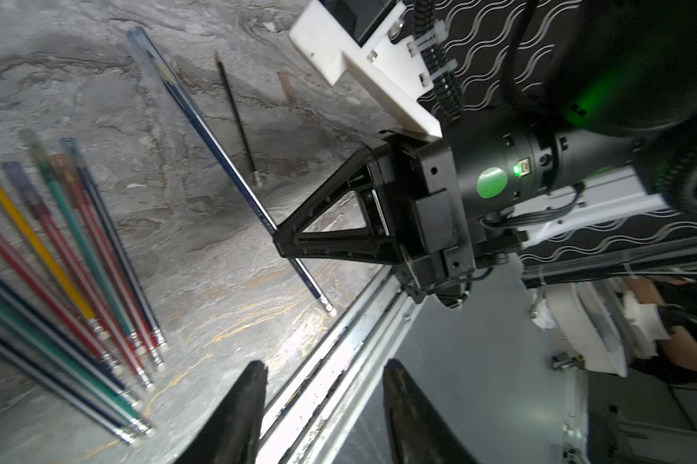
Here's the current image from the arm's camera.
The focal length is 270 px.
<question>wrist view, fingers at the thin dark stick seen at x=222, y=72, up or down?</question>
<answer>up</answer>
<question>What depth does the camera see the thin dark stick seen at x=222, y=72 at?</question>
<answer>35.3 cm</answer>
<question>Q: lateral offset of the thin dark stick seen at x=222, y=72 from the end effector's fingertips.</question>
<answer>left: 13.7 cm</answer>
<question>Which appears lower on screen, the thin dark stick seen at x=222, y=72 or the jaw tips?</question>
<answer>the jaw tips</answer>
